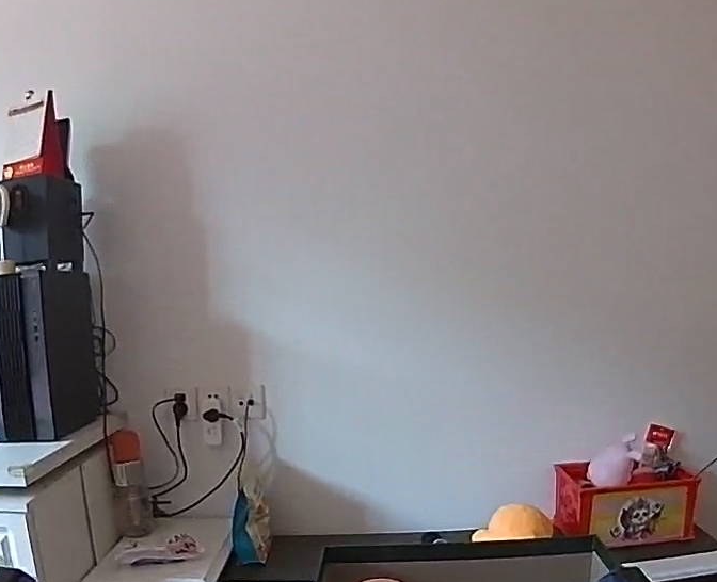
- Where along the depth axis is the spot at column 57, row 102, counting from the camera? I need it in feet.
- 5.4 feet
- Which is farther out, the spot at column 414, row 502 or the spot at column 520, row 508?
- the spot at column 414, row 502
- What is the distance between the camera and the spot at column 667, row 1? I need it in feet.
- 5.4 feet
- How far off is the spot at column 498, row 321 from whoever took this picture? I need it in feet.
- 5.3 feet
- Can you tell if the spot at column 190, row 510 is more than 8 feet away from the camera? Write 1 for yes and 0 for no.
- 0
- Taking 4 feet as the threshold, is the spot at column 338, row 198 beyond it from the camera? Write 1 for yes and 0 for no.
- 1
